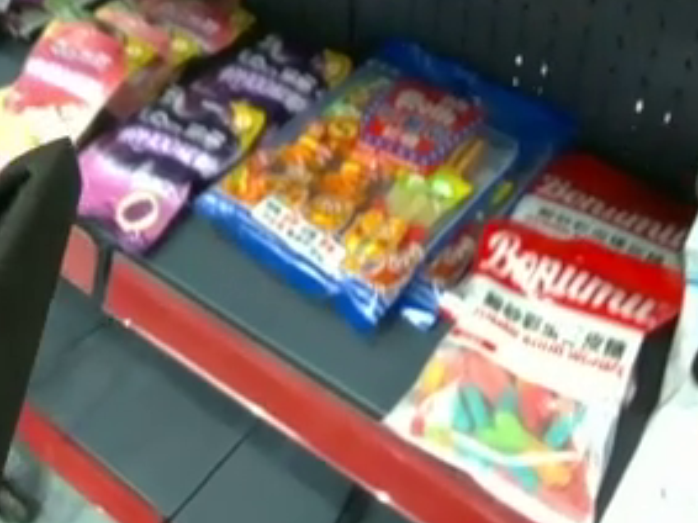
Prompt: Which sits closer to the camera, the surface at (x=440, y=62) or the surface at (x=94, y=467), in this frame?
A) the surface at (x=94, y=467)
B) the surface at (x=440, y=62)
Response: B

Prompt: Which sits closer to the camera, the surface at (x=457, y=60) or the surface at (x=107, y=334), in this frame?
A) the surface at (x=107, y=334)
B) the surface at (x=457, y=60)
Response: B

Prompt: The surface at (x=238, y=472) is how far from the camera?
A) 916 mm
B) 444 mm
Response: A

Prompt: How much distance separates the camera from the surface at (x=75, y=418)?
A) 223 mm
B) 463 mm
C) 962 mm
D) 108 mm
Response: C

Prompt: distance from camera to the surface at (x=90, y=334)?
A) 1968 mm
B) 1023 mm
Response: B

